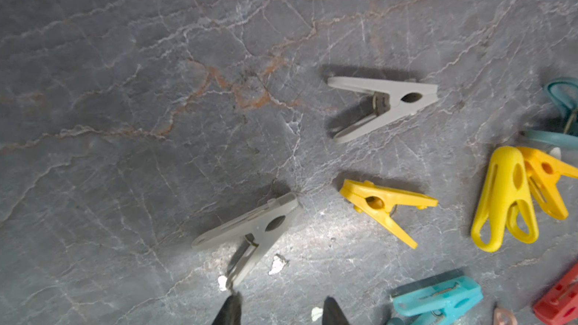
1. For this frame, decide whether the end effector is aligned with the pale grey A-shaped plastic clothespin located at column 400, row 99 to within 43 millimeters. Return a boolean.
False
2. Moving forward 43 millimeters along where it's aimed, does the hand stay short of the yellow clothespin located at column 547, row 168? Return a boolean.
True
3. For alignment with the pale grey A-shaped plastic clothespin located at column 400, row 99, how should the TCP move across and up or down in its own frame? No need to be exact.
Right 58 millimeters and up 61 millimeters
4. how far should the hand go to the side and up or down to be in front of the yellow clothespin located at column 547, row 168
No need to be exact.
Right 159 millimeters and up 21 millimeters
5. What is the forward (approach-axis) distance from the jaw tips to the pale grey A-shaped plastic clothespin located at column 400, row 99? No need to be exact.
58 millimeters
